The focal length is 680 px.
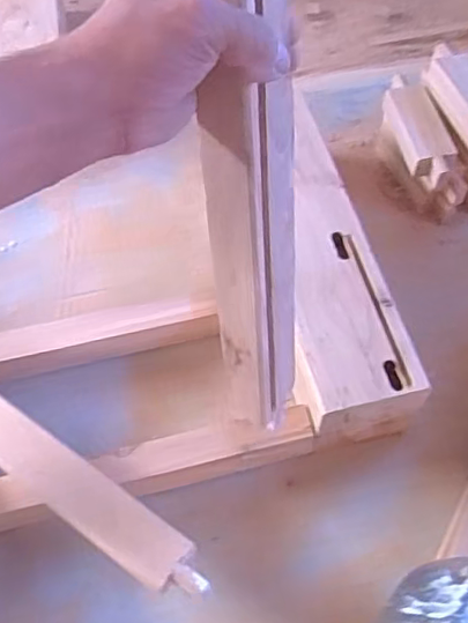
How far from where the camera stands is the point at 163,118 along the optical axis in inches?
13.59

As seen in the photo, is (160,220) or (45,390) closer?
(45,390)

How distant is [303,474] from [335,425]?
0.251 ft

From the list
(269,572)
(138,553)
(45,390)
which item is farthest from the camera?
(45,390)

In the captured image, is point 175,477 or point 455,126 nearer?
point 175,477

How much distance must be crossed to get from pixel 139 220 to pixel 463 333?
0.453 m

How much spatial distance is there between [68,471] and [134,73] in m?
0.452

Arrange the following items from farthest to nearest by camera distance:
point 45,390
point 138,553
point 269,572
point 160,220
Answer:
point 160,220 > point 45,390 > point 269,572 > point 138,553

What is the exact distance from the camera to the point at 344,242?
0.775 meters

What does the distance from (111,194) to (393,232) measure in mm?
396

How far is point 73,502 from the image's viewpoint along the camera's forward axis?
652 mm

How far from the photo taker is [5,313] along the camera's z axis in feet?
2.826

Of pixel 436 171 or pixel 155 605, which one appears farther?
pixel 436 171

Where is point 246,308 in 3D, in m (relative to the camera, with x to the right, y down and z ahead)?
(0.009, -0.003, 0.493)

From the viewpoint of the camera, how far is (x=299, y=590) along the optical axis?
68.5cm

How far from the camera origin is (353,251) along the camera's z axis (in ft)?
2.534

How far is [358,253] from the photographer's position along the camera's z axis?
0.771 meters

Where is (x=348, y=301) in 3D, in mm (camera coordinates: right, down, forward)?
(124, -11, 740)

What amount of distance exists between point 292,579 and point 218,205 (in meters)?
0.425

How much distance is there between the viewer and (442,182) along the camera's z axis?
881mm

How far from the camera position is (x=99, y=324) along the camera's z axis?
785 millimetres

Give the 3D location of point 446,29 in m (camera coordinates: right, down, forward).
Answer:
(0.414, -0.549, 1.310)

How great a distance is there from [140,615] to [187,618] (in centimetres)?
4.7
